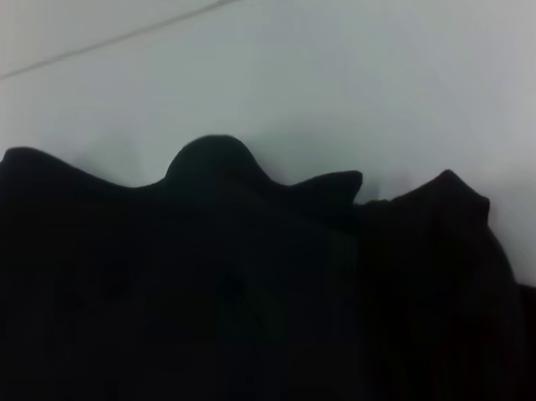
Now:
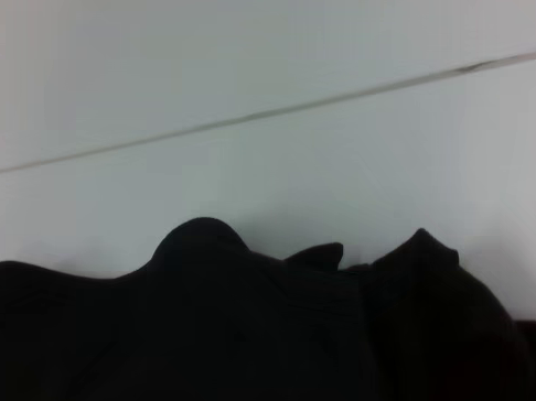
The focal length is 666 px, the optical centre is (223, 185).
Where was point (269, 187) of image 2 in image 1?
[283, 60]
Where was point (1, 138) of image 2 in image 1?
[10, 41]
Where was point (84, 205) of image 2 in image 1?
[96, 98]
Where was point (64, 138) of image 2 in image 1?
[72, 34]
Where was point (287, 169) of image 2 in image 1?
[301, 39]
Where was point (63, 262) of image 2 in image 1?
[79, 155]
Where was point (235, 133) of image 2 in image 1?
[246, 10]
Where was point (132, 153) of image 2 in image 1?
[142, 42]
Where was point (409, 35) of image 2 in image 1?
out of view
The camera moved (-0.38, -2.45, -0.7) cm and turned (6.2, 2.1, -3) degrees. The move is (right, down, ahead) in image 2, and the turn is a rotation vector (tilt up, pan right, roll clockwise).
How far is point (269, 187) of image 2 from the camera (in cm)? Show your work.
Match in image 1: (283, 60)
Lens distortion: small
With the camera's turn undone = (283, 60) rotated by (-6.2, -2.1, 3) degrees = (262, 136)
Shift in y = 136 − 187 = -51 px
Pixels from centre = 136 − 185 = -49 px
Depth = (focal length × move down − pixels from centre × move ahead) / shift = (666 × (-2.45) − (-49) × (-0.7)) / (-51) = (-1631.7 − 34.3) / (-51) = -1666 / (-51) = 32.7 cm
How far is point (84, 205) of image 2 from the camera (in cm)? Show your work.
Match in image 1: (96, 98)
Lens distortion: small
With the camera's turn undone = (96, 98) rotated by (-6.2, -2.1, 3) degrees = (75, 163)
Shift in y = 163 − 205 = -42 px
Pixels from centre = 163 − 185 = -22 px
Depth = (focal length × move down − pixels from centre × move ahead) / shift = (666 × (-2.45) − (-22) × (-0.7)) / (-42) = (-1631.7 − 15.4) / (-42) = -1647.1 / (-42) = 39.2 cm
